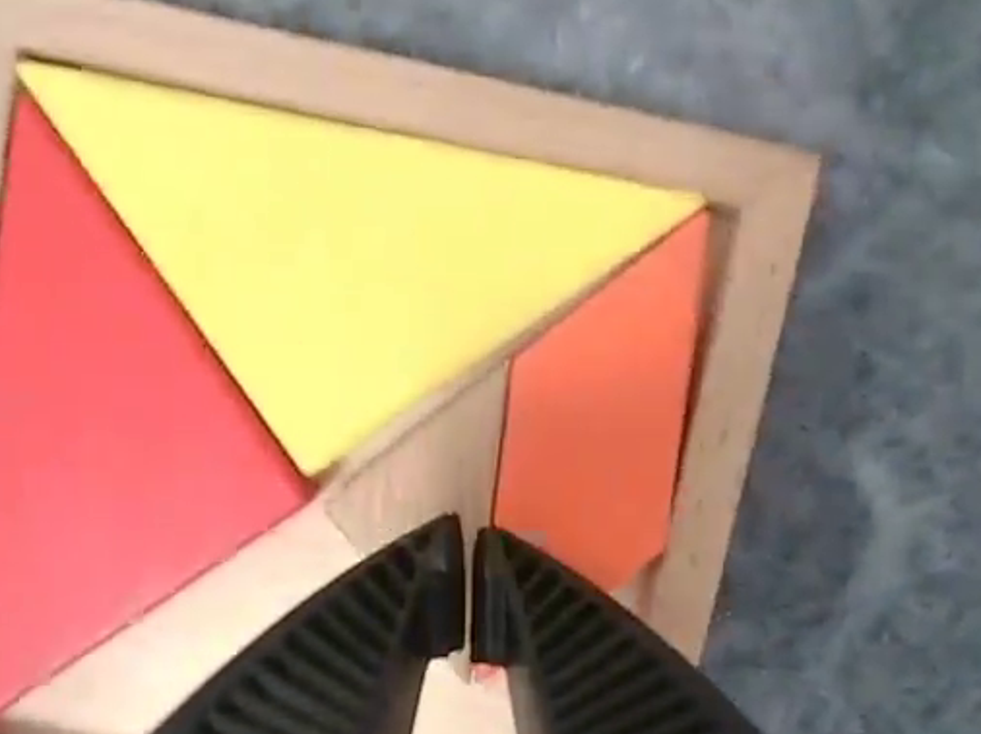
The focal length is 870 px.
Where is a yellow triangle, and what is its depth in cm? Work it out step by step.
Pixel: (342, 252)
Opposite edges: (294, 461), (361, 128)
Size in the image = sqrt((361 - 294)**2 + (461 - 128)**2) = 340 px
Physical size ~ 4.7 cm
Depth = focal length * physical size / size in the image = 870 * 4.7 / 340 = 12.0 cm
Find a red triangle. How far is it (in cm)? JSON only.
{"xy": [90, 427], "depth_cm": 12.4}
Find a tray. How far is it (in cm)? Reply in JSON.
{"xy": [419, 93], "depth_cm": 11.9}
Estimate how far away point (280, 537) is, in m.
0.134
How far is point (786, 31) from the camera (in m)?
0.127
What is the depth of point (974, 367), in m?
0.133
